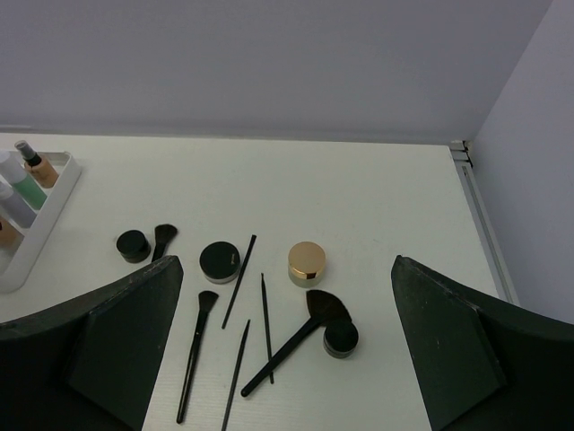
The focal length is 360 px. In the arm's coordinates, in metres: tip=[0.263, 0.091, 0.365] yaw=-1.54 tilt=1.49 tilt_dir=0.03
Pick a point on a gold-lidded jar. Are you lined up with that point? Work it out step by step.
Gold-lidded jar: pixel (308, 259)
Where the gripper would land, going straight down: (285, 402)
Offset right in the image ≈ 0.032 m
Offset up in the image ≈ 0.181 m
Image right, in the arm's axes = (cos(yaw), sin(yaw)) = (cos(-1.54), sin(-1.54)) = (0.031, -1.000)
Image up, in the arm's axes = (-sin(yaw), cos(yaw)) = (1.000, 0.031)
Move = offset right × image right + offset up × image up = 0.032 × (0.031, -1.000) + 0.181 × (1.000, 0.031) = (0.182, -0.026) m
Target = tip + move = (0.263, 0.091) + (0.182, -0.026) = (0.445, 0.065) m
Distance to move = √(0.182² + (-0.026)²) = 0.184 m
Lined up (within 0.02 m)? 0.184 ≥ 0.02, so no
